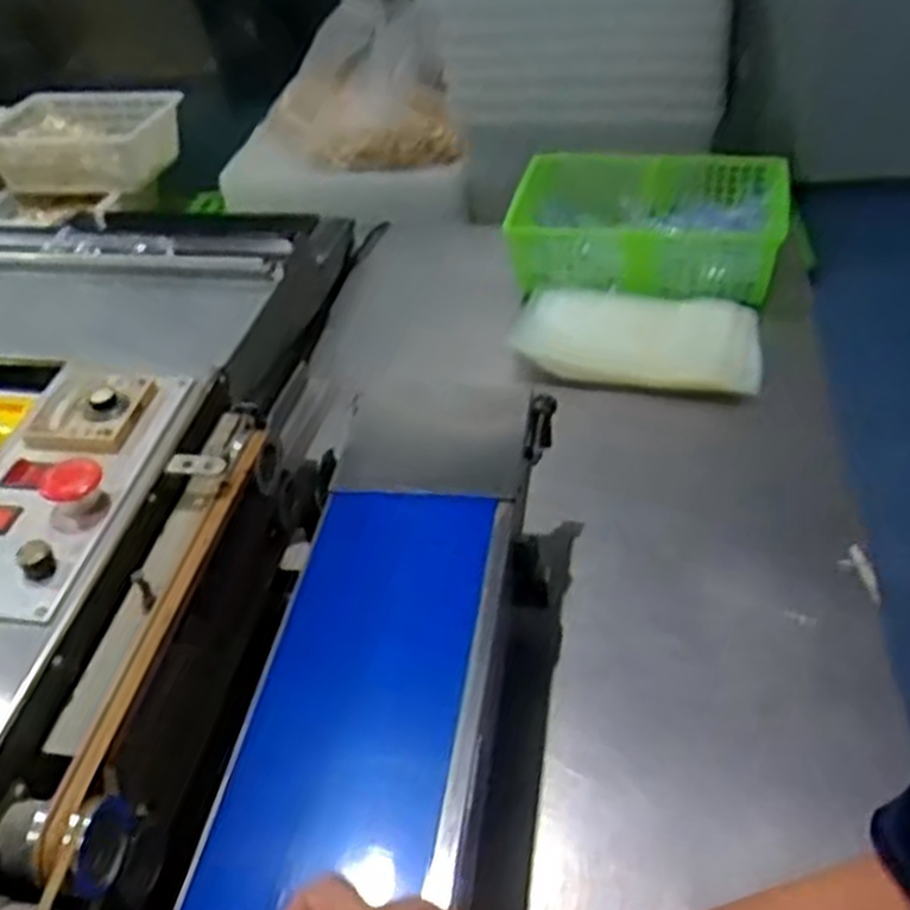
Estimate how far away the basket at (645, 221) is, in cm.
124.9
